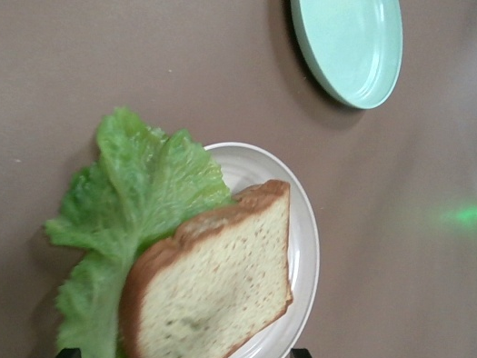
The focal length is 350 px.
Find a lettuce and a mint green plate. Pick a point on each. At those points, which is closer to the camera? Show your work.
Lettuce: pixel (150, 181), depth ≈ 23.2 cm
Mint green plate: pixel (348, 38), depth ≈ 39.8 cm
Comparison: 23.2 < 39.8
Closer to the camera: lettuce
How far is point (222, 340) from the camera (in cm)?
24.4
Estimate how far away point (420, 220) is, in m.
0.53
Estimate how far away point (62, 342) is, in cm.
19.1
